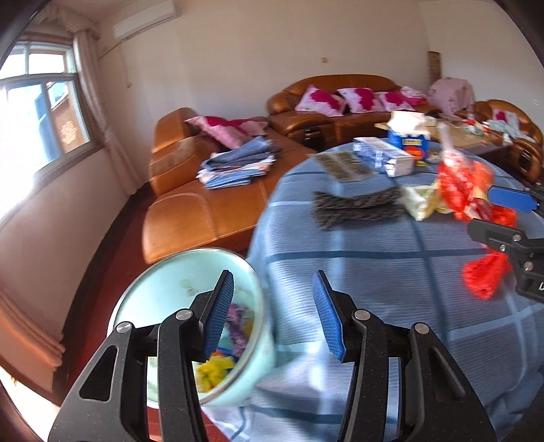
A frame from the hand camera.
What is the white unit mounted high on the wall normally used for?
It is an air conditioner, used for cooling a room.
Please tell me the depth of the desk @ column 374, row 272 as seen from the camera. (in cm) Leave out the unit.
17.8
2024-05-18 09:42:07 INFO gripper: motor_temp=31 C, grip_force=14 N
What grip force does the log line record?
The log line records a grip force of 14 N.
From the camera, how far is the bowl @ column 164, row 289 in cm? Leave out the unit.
28.4
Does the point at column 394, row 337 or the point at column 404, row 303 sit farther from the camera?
point at column 404, row 303
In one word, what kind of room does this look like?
Lounge
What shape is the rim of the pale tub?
Round
